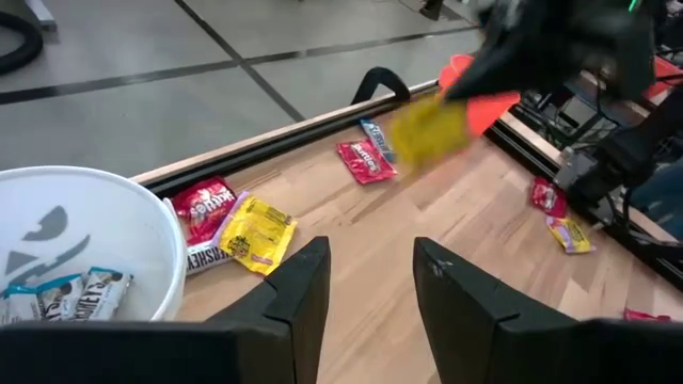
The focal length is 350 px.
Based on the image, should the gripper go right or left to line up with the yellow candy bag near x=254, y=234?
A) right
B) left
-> B) left
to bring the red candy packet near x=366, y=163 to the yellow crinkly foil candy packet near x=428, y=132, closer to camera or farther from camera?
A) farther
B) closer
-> B) closer
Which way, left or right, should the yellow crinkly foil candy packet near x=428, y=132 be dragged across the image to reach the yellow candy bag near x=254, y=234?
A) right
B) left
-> B) left
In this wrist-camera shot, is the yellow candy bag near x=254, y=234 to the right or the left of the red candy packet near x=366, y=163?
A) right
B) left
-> B) left
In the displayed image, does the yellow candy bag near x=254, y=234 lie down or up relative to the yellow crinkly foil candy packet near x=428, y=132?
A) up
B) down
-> B) down
